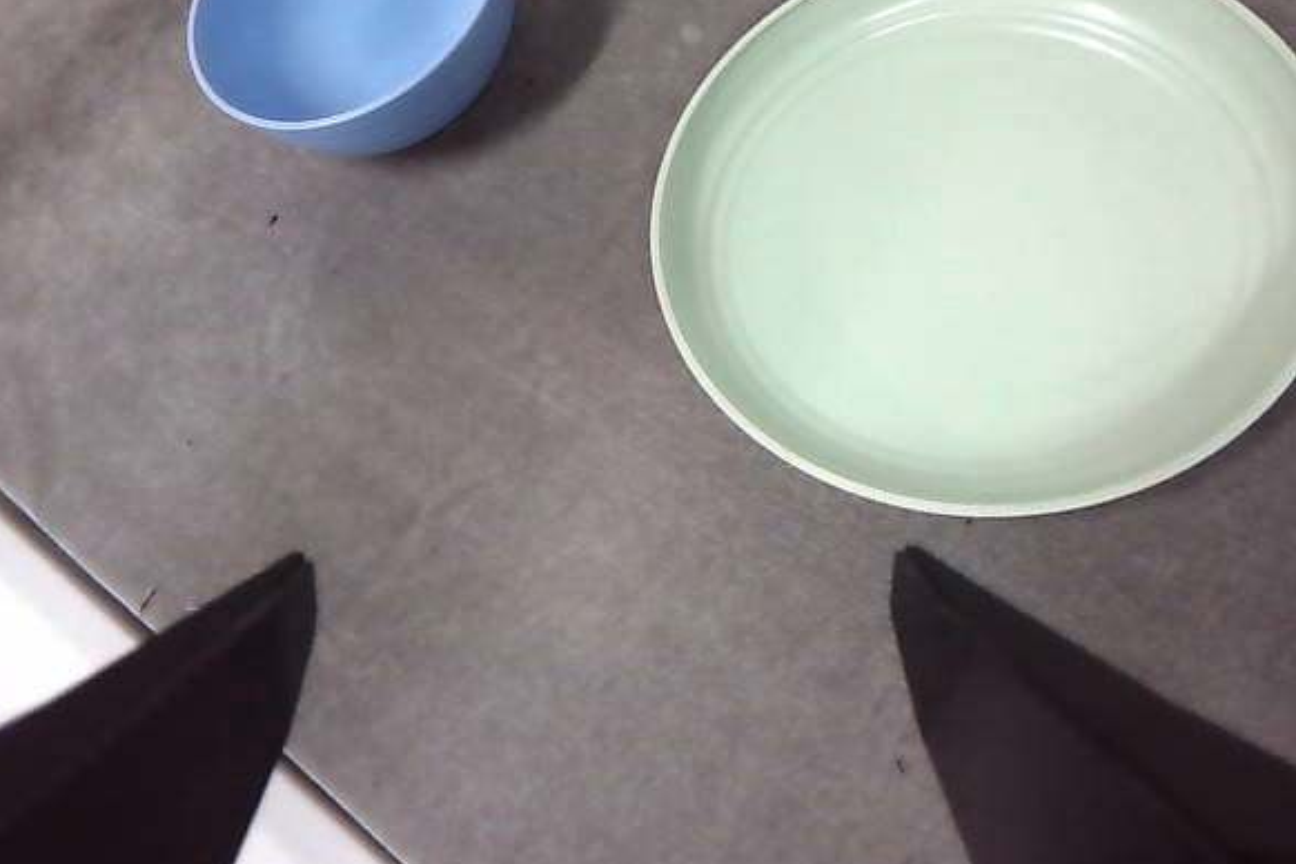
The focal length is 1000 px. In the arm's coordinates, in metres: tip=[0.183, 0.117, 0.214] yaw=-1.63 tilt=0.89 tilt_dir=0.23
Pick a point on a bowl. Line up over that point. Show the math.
Bowl: pixel (350, 12)
Spot straight below the gripper: (829, 742)
Gap right in the picture ≈ -0.173 m
Gap up in the picture ≈ 0.298 m
Picture right, in the arm's axes = (cos(yaw), sin(yaw)) = (cos(-1.63), sin(-1.63)) = (-0.059, -0.998)
Picture up, in the arm's axes = (-sin(yaw), cos(yaw)) = (0.998, -0.059)
Move = gap right · picture right + gap up · picture up = -0.173 · (-0.059, -0.998) + 0.298 · (0.998, -0.059) = (0.308, 0.155) m
Goal = tip + move = (0.183, 0.117) + (0.308, 0.155) = (0.491, 0.272) m
Distance to move = √(0.308² + 0.155²) = 0.345 m
Lined up before moving (within 0.02 m)? 0.345 ≥ 0.02, so no
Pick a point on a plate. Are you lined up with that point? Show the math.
Plate: pixel (974, 239)
Spot straight below the gripper: (829, 742)
Gap right in the picture ≈ 0.062 m
Gap up in the picture ≈ 0.149 m
Picture right, in the arm's axes = (cos(yaw), sin(yaw)) = (cos(-1.63), sin(-1.63)) = (-0.059, -0.998)
Picture up, in the arm's axes = (-sin(yaw), cos(yaw)) = (0.998, -0.059)
Move = gap right · picture right + gap up · picture up = 0.062 · (-0.059, -0.998) + 0.149 · (0.998, -0.059) = (0.145, -0.071) m
Goal = tip + move = (0.183, 0.117) + (0.145, -0.071) = (0.328, 0.046) m
Distance to move = √(0.145² + (-0.071)²) = 0.161 m
Lined up (within 0.02 m)? 0.161 ≥ 0.02, so no
